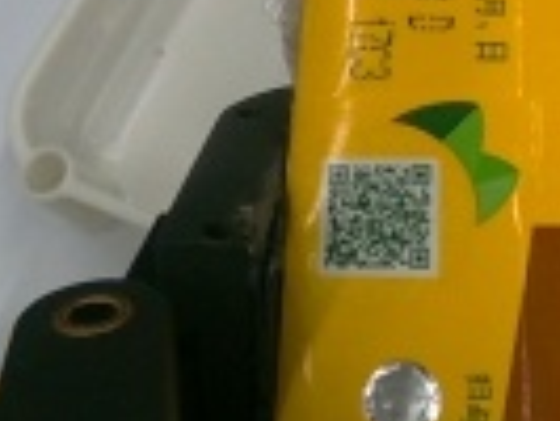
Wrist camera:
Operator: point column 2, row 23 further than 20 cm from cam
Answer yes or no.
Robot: yes
